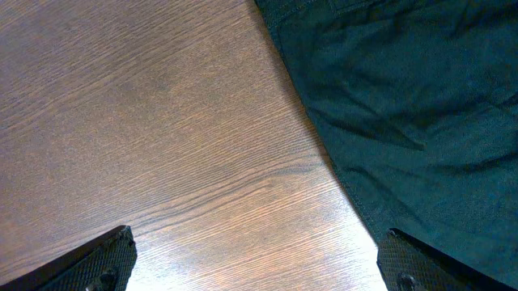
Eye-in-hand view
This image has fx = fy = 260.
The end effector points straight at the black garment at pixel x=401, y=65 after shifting five inches to the right and one inch up.
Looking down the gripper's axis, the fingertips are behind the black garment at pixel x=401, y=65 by seven inches.
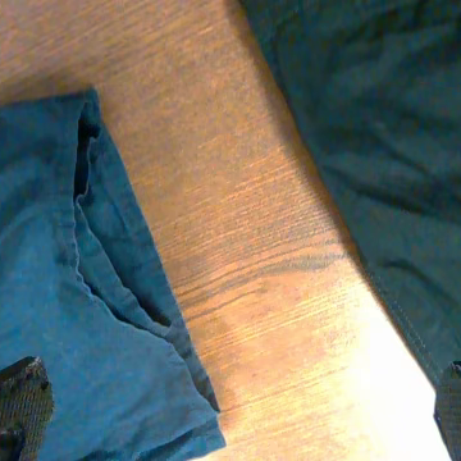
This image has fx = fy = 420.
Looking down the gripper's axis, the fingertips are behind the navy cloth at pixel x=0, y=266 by six inches.
